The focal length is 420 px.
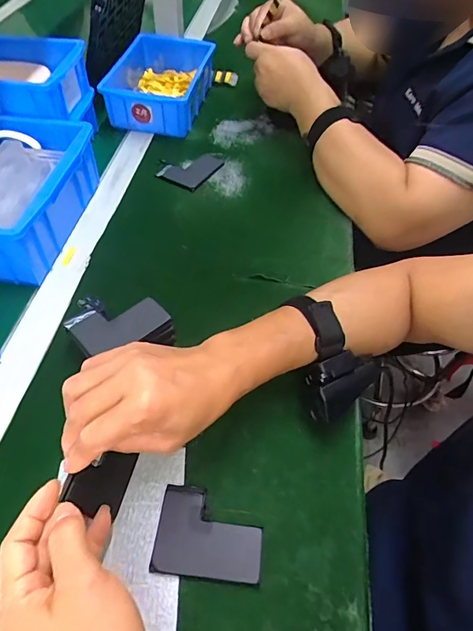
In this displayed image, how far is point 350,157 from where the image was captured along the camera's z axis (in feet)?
1.737

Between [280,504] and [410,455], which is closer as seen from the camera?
[280,504]

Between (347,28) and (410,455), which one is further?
(410,455)

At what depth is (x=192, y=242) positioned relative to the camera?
1.644 ft

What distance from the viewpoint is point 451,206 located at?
19.65 inches

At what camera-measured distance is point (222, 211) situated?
54.4cm

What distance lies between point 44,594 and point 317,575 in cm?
17.8

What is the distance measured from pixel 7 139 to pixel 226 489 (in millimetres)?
456

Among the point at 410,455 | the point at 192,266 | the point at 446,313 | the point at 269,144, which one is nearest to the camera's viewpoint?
the point at 446,313

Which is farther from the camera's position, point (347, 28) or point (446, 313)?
point (347, 28)

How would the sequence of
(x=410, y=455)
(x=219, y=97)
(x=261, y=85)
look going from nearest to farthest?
1. (x=261, y=85)
2. (x=219, y=97)
3. (x=410, y=455)

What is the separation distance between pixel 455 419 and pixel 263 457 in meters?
1.061

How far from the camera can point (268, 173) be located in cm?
58.8

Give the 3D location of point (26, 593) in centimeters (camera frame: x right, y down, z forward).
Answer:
(-11.5, 15.3, 22.9)

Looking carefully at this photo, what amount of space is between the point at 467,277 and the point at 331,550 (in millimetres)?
252

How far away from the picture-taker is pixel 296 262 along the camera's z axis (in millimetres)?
493

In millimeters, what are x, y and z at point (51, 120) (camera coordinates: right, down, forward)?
(-224, -236, 506)

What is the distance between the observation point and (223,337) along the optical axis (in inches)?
12.86

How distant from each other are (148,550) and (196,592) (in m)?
0.044

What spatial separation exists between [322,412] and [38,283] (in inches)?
12.67

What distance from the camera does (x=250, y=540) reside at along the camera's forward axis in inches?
12.02

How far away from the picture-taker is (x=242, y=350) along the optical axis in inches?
12.54

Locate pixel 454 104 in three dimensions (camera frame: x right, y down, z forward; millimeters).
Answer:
(262, -253, 502)
